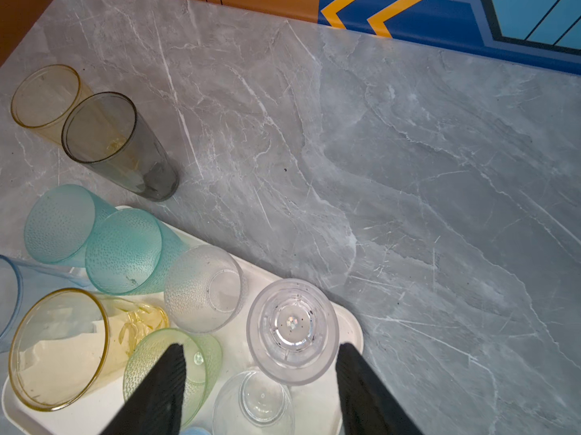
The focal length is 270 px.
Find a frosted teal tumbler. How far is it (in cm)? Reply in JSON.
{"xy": [133, 246], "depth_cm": 26.1}
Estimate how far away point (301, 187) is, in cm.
38.9
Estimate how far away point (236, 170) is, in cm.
40.9
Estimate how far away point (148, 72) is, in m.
0.49
